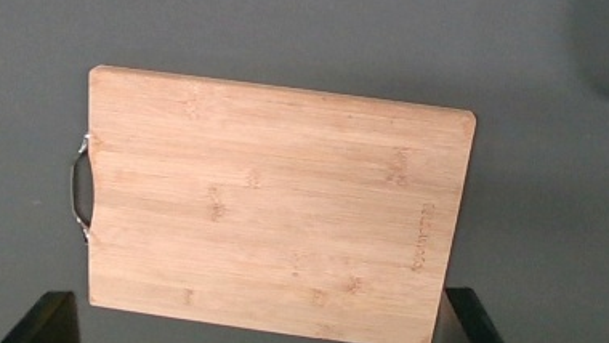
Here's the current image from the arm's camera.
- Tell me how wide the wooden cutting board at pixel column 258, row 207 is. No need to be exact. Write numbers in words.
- three hundred twenty-three millimetres
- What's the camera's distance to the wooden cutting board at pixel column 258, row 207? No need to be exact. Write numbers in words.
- five hundred fifty-five millimetres
